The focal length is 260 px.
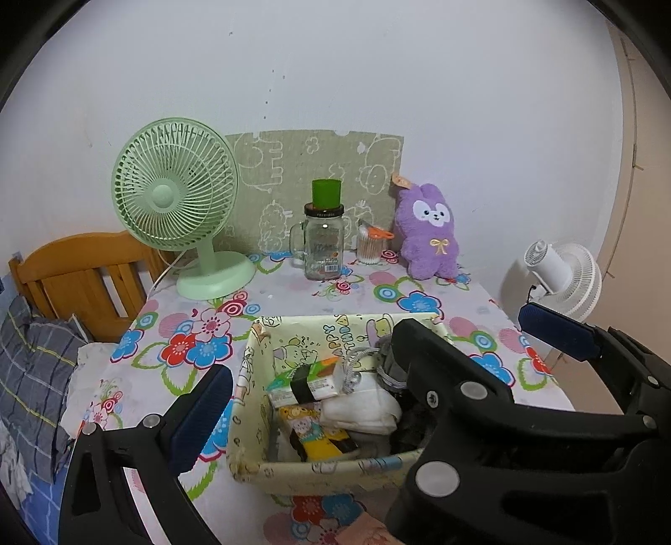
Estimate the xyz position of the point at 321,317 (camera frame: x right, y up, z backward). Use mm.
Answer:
(-16, -25, -256)

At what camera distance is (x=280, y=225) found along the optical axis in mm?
575

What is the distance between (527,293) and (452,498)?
1.049 m

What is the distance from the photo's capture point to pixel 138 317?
378 millimetres

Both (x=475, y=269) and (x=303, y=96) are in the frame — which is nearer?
(x=303, y=96)

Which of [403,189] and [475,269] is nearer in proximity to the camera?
[403,189]

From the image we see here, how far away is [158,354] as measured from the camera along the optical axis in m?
0.316

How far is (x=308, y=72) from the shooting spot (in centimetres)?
38.4

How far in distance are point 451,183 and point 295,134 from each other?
0.390 metres

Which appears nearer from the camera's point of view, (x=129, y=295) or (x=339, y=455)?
(x=339, y=455)

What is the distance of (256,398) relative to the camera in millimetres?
203

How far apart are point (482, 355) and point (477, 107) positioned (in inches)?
22.72

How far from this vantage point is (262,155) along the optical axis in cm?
47.8

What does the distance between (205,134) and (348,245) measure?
0.422 m

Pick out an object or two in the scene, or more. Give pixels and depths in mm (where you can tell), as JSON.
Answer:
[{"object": "cotton swab pot", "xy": [369, 247], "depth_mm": 544}, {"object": "green fan", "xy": [176, 197], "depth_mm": 289}, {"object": "glass jar", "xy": [323, 247]}, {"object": "green cup", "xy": [327, 193], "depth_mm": 420}, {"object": "purple plush rabbit", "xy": [430, 230], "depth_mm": 496}, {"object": "flowered bench", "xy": [293, 293], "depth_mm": 464}]

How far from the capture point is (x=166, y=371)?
290 mm

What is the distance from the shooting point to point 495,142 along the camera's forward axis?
498 millimetres

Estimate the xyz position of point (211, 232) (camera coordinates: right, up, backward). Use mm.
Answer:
(-200, 97, -367)
